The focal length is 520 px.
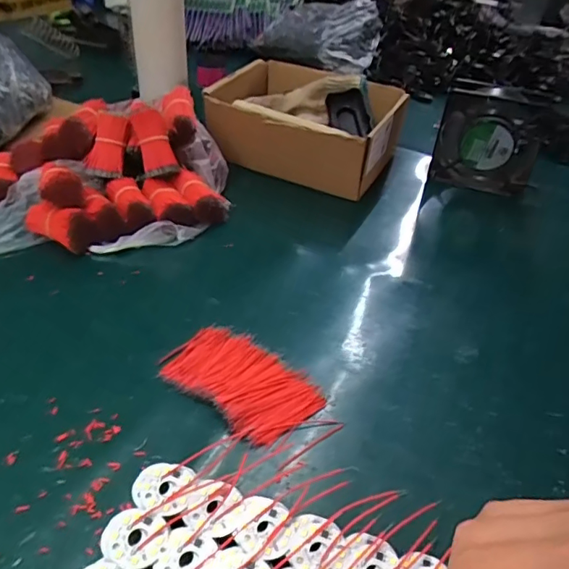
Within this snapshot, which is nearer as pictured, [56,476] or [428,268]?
[56,476]

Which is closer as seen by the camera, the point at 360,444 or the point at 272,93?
the point at 360,444

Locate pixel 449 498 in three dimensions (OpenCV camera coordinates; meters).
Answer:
(0.106, 0.137, 0.331)

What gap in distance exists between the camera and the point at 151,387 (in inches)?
15.30

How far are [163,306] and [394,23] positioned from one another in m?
0.844

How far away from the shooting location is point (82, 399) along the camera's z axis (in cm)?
37.3

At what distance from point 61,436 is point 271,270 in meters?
0.246

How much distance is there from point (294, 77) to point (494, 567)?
25.96 inches

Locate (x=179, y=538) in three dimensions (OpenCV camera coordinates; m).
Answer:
(-0.057, 0.137, 0.280)

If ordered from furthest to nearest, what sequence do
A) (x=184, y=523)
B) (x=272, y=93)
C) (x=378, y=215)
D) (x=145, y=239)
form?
(x=272, y=93) > (x=378, y=215) > (x=145, y=239) > (x=184, y=523)

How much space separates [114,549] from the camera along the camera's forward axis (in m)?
0.272

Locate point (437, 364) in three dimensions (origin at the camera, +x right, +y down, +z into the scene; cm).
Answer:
(12.5, 6.5, 42.2)

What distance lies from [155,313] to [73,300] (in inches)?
2.81

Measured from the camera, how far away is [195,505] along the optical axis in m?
0.293

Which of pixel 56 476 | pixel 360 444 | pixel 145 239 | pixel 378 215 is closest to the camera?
pixel 56 476

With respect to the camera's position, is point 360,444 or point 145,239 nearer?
point 360,444

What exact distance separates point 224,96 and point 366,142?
193 millimetres

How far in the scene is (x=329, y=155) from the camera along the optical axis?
591mm

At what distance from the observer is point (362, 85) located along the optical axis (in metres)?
0.675

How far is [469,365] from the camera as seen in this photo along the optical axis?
42.1 cm

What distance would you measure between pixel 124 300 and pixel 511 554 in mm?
356

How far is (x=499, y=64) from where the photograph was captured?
97.1 centimetres

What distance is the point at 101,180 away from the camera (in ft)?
1.808
